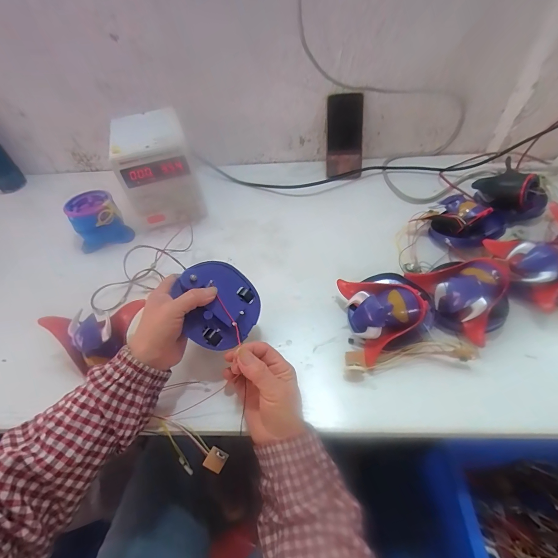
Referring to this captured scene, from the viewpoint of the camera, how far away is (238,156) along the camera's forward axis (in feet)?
2.66

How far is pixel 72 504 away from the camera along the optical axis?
301mm

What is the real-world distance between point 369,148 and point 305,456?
655mm

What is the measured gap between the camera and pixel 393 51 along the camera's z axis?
0.58 metres

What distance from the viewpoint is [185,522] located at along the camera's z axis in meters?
0.47

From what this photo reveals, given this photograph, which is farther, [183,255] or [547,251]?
[183,255]

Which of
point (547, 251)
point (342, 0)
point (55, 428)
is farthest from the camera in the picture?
point (342, 0)

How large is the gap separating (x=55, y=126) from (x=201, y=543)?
32.51 inches

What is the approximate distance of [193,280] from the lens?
373 mm

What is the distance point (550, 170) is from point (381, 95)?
0.39m

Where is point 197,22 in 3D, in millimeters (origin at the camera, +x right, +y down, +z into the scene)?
(-180, -562, 681)

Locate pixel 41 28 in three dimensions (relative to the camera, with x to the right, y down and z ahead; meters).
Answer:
(-0.412, -0.435, 0.540)

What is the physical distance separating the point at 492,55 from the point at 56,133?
89.4 cm

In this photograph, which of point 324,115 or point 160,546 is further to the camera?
point 324,115

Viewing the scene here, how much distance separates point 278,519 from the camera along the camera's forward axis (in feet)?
0.98

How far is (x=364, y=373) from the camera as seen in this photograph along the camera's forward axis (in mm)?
397

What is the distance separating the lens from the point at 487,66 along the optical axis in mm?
599

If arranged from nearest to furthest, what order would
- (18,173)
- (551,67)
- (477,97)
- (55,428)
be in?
1. (55,428)
2. (551,67)
3. (477,97)
4. (18,173)

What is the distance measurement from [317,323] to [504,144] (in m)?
0.59

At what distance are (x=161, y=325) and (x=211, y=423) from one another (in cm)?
14.0

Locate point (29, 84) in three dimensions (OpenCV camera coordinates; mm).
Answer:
(-472, -368, 588)

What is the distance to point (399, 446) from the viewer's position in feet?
2.04

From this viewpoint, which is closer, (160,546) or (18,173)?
(160,546)
